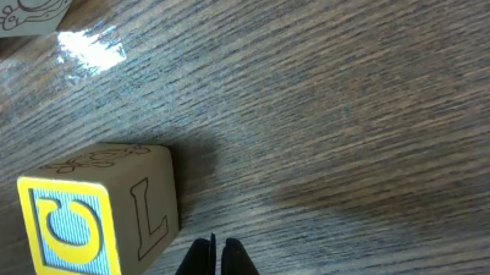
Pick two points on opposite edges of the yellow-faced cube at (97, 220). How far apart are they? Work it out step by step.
True size ≈ 3.9 cm
Edge pixels: (27, 229), (176, 210)
Apparent size = sqrt((176 - 27)^2 + (229 - 210)^2) = 150 px
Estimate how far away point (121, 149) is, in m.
0.12
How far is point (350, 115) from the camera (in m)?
0.10
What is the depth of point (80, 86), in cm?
12.4
